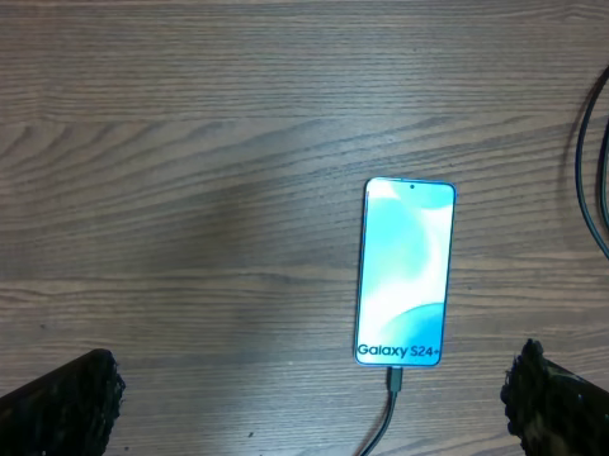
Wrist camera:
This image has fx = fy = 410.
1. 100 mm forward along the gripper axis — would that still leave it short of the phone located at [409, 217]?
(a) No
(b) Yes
(b) Yes
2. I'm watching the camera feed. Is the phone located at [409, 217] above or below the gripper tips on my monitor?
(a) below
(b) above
(b) above
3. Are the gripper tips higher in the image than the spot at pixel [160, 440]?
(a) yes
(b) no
(a) yes
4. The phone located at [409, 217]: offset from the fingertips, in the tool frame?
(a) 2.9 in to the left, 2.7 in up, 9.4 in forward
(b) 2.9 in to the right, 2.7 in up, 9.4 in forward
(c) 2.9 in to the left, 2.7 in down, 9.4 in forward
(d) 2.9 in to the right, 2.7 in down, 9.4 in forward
(d) 2.9 in to the right, 2.7 in down, 9.4 in forward
